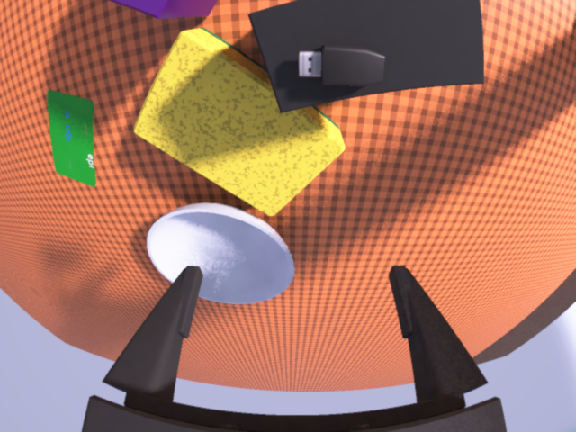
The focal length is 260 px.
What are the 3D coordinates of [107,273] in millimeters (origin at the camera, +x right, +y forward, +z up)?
(-244, 293, -77)

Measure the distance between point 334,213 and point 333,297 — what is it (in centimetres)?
13.1

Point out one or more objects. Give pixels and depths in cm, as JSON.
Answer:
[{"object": "bowl", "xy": [222, 252], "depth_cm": 23.9}, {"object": "card", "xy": [72, 136], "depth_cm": 15.9}, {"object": "plug", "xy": [343, 66], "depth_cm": 6.8}, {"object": "sponge", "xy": [234, 123], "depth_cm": 12.9}, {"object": "box", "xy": [381, 26], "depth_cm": 6.4}]

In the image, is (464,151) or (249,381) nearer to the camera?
(464,151)

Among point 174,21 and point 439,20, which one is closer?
point 439,20

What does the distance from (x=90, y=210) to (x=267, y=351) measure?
1.226 feet

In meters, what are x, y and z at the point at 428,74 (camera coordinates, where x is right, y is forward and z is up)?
(0.048, 0.073, 0.049)

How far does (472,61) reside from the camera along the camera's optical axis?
0.07 meters

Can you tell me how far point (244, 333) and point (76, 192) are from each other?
1.012ft

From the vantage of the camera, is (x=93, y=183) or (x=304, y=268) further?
(x=304, y=268)

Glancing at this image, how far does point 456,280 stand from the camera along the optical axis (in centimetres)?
27.2

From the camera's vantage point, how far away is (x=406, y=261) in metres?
0.25

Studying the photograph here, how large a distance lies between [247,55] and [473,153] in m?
0.17

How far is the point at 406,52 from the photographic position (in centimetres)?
6.9

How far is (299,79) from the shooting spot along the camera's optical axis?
78 mm

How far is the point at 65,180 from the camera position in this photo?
0.19 metres

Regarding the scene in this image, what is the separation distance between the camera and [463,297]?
30.3 cm

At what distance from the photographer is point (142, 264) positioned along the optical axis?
27.0 cm
